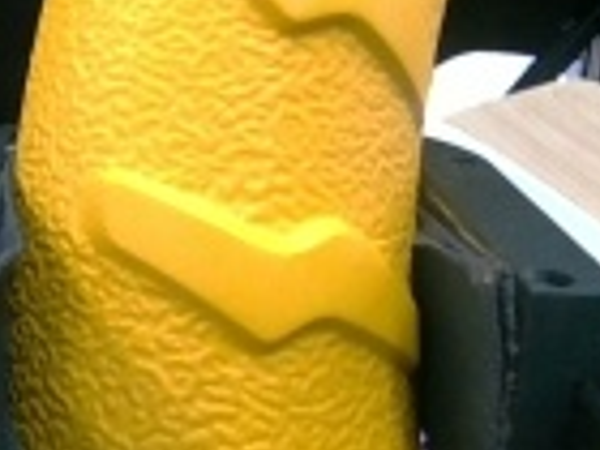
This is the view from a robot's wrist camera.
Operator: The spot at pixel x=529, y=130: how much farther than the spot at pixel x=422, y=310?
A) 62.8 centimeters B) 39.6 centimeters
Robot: A
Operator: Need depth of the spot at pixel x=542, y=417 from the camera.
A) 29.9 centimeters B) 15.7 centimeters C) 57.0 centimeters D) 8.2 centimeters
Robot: D
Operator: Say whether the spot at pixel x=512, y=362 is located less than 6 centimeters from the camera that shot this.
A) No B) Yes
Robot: A
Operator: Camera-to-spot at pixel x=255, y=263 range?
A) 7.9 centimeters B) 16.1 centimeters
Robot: A
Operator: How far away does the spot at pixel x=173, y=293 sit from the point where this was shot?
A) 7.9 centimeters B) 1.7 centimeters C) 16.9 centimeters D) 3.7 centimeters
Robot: A
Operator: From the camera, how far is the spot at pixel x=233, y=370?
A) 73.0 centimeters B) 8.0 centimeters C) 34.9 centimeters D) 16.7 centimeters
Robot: B
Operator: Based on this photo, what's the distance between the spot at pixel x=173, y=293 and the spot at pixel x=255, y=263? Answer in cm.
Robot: 0.7 centimeters
